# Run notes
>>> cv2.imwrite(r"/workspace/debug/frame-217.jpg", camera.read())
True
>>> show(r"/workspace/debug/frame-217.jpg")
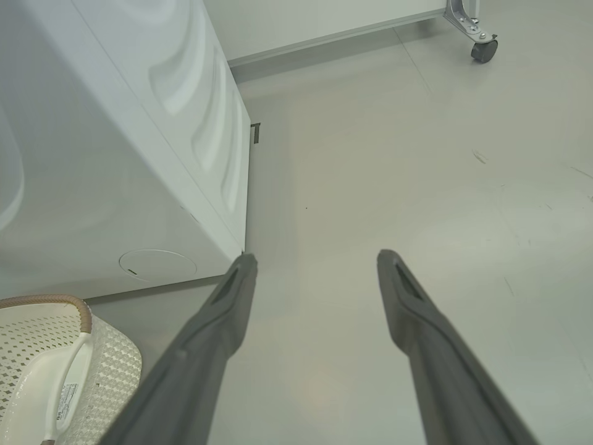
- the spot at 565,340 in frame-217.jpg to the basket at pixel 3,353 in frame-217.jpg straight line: 31.9 inches.
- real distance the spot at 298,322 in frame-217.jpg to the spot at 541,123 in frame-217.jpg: 22.5 inches.
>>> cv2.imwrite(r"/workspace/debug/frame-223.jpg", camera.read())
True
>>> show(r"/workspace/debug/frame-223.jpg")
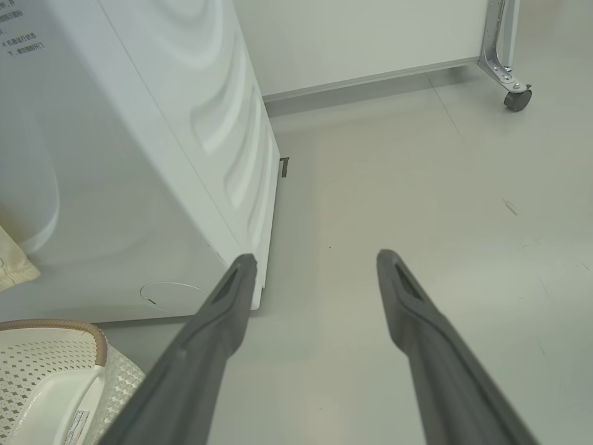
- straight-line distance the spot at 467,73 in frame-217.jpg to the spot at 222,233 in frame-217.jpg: 25.3 inches.
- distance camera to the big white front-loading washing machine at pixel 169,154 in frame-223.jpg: 11.4 inches.
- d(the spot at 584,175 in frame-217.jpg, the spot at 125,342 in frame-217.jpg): 29.8 inches.
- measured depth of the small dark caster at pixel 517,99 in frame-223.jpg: 24.3 inches.
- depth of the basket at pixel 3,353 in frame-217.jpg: 18.7 inches.
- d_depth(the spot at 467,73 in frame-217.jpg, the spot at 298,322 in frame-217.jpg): 7.9 inches.
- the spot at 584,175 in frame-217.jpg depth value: 17.7 inches.
